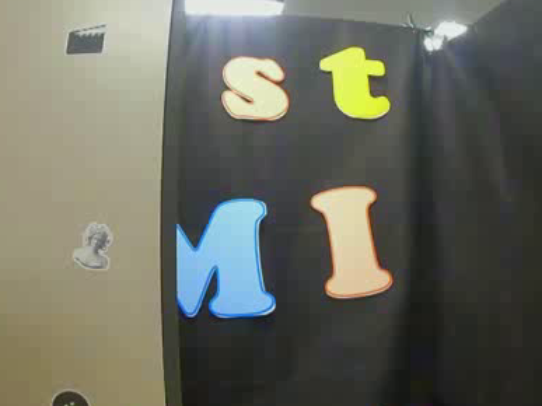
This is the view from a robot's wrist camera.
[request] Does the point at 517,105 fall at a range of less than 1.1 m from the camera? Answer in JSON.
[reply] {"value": true}
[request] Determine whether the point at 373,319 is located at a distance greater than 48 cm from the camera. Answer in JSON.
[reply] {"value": true}
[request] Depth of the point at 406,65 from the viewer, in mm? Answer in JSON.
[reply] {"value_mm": 1183}
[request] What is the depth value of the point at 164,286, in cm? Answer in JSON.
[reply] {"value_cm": 43.4}
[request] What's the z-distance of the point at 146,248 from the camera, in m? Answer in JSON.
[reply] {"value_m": 0.436}
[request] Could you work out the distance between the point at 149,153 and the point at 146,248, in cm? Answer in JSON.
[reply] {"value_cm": 11.3}
